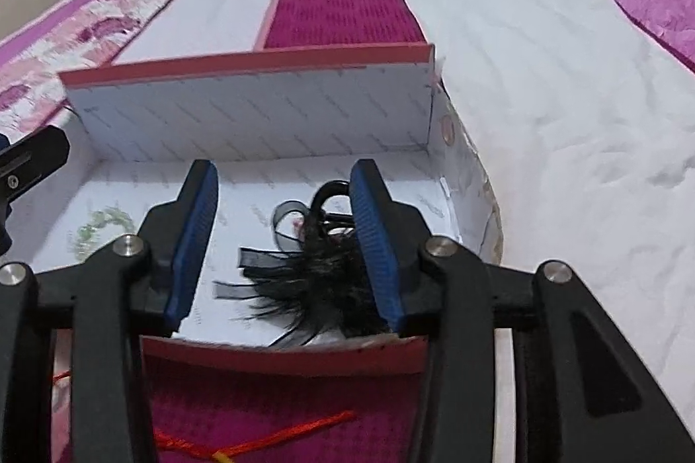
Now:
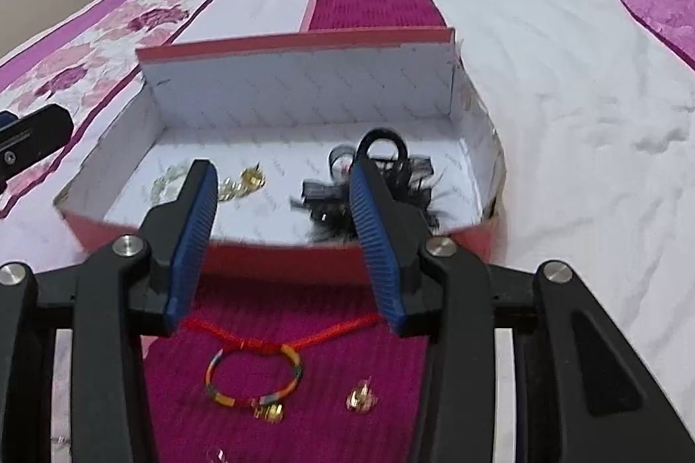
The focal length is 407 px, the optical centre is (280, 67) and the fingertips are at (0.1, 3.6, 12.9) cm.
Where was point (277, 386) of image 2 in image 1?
out of view
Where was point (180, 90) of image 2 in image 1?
[112, 119]
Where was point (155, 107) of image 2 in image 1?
[85, 137]
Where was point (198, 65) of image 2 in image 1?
[130, 90]
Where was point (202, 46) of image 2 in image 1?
[135, 68]
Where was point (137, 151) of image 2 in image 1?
[64, 190]
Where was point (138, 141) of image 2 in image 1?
[65, 178]
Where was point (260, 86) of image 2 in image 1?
[201, 115]
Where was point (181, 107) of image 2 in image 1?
[114, 138]
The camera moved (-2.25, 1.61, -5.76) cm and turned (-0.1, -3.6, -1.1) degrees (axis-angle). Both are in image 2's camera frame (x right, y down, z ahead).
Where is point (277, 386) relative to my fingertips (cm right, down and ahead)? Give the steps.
In image 1: out of view, so can't triangulate
Depth ~ 15.2 cm
Right of the camera ~ -0.2 cm
Down from the camera ~ 15.4 cm
Offset = (right, down, depth) - fingertips = (-0.2, 15.4, 15.2) - (0.1, 3.6, 12.9) = (-0.3, 11.8, 2.3) cm
Between the fingers? no
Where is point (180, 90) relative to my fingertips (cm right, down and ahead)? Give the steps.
In image 1: (112, 119)
Lens distortion: too large to triangulate
Depth ~ 35.8 cm
Right of the camera ~ -9.0 cm
Down from the camera ~ 2.1 cm
Offset = (right, down, depth) - fingertips = (-9.0, 2.1, 35.8) - (0.1, 3.6, 12.9) = (-9.1, -1.5, 22.9) cm
Between the fingers? no
